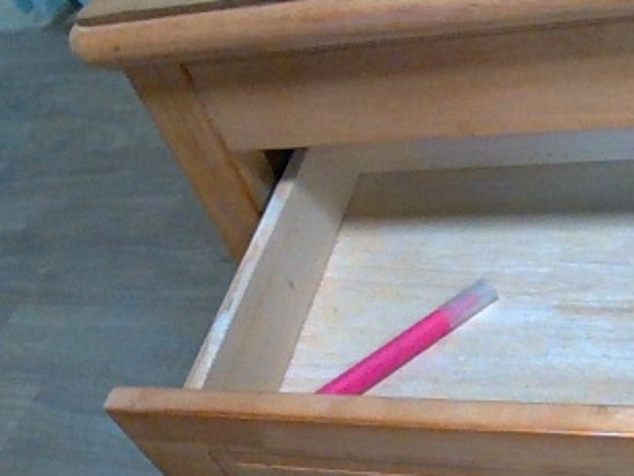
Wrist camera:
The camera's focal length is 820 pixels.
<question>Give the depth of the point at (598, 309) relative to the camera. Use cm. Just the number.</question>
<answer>44.0</answer>
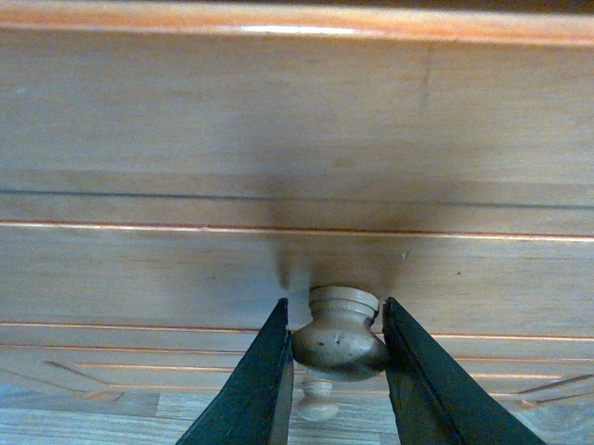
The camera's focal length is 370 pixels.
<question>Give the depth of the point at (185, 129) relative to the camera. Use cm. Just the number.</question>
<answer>5.1</answer>
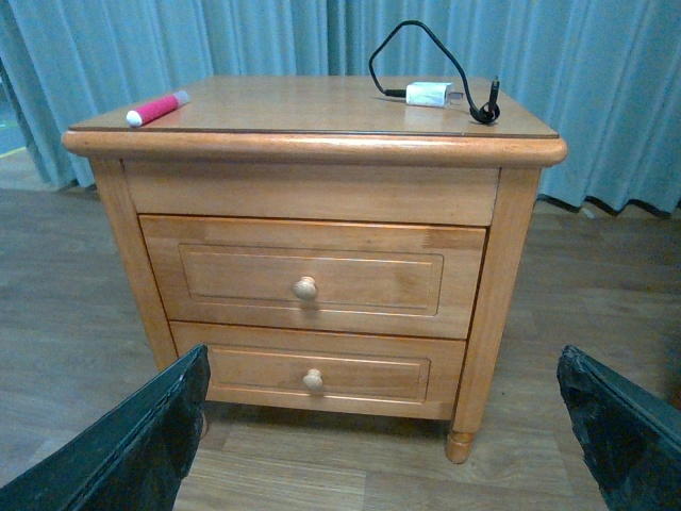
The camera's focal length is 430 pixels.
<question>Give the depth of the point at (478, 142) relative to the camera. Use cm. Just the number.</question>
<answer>37.4</answer>
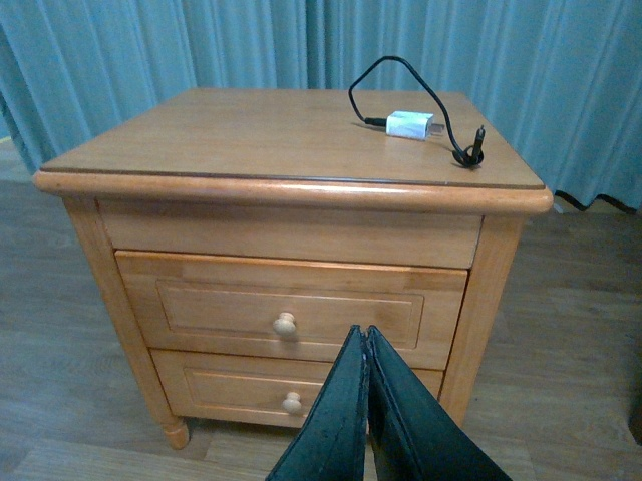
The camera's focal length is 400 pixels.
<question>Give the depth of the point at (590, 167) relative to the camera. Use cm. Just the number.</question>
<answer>130.9</answer>
